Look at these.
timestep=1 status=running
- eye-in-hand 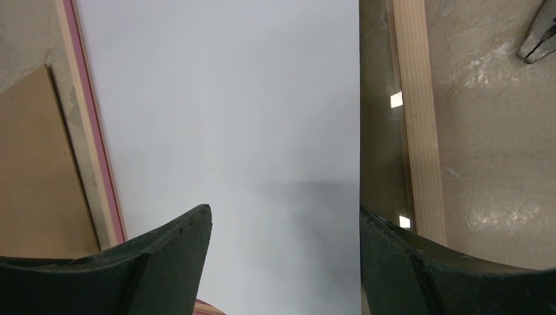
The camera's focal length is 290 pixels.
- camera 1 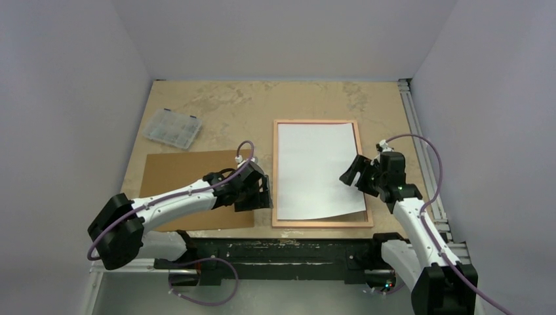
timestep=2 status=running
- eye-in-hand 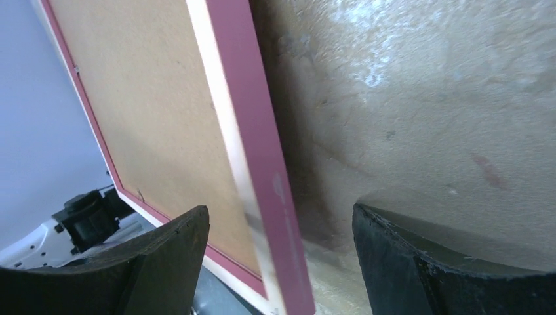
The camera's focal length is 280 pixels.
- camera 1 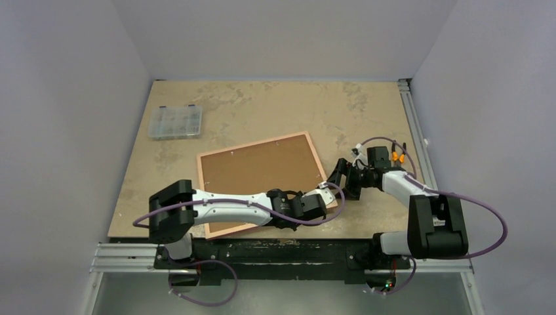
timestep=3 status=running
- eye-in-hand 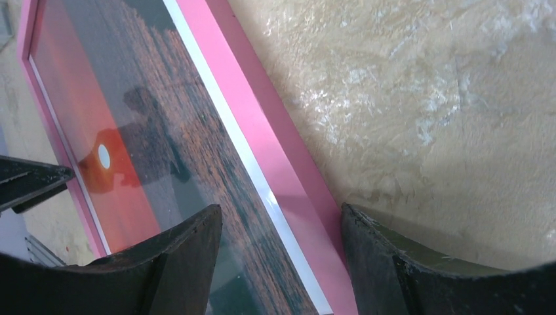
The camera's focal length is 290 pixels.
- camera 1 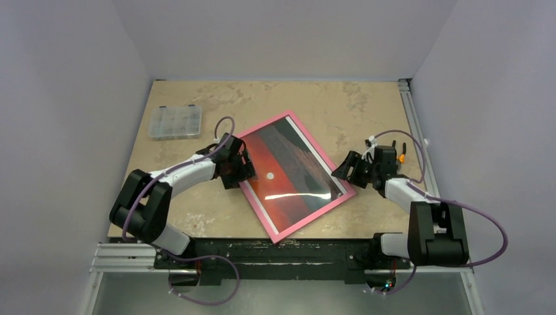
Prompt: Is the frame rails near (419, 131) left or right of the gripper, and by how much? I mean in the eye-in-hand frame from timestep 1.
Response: 8.4 centimetres to the right.

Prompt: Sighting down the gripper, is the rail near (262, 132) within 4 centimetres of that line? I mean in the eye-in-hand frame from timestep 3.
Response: Yes.

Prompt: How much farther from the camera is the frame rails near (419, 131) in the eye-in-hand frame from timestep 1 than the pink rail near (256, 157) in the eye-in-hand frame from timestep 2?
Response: 3.7 centimetres.

